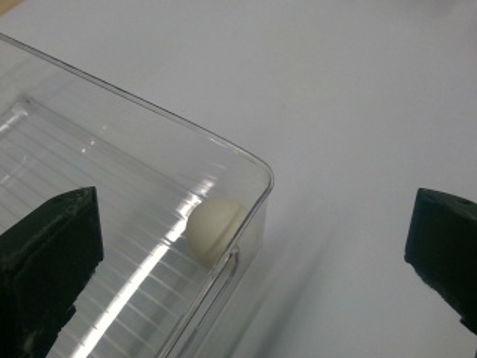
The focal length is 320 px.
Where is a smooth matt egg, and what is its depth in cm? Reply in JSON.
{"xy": [213, 224], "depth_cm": 18.4}
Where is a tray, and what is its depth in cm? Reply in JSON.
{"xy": [134, 134], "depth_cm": 26.8}
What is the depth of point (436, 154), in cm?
23.8
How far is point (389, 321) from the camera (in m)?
0.185
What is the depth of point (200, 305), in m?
0.139
